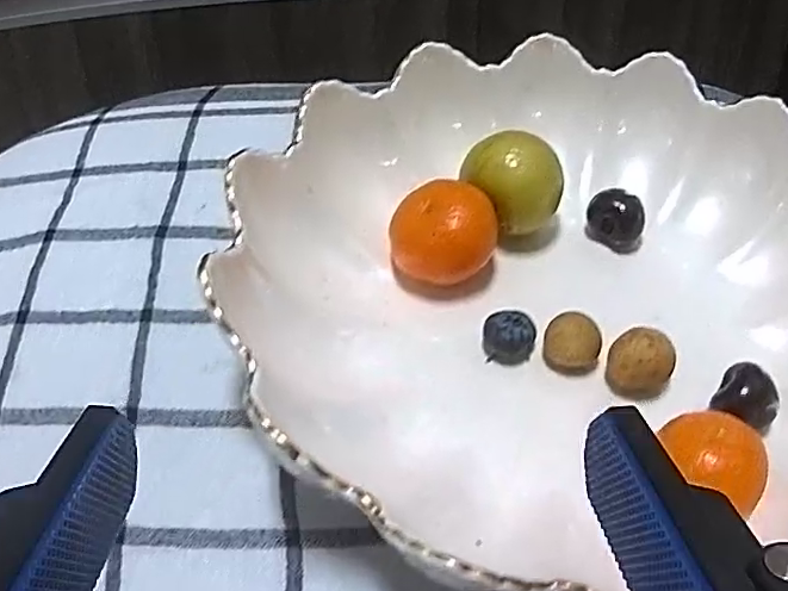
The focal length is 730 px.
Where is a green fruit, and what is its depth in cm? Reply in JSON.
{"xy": [513, 180], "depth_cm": 30.9}
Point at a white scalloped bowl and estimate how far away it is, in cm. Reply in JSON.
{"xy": [787, 237], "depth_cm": 29.3}
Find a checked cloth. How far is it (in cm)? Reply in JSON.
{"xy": [84, 273], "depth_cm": 32.7}
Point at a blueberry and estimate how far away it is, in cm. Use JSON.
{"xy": [509, 335], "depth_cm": 27.7}
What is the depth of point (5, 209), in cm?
36.0
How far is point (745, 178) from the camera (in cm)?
31.5
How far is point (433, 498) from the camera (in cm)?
23.5
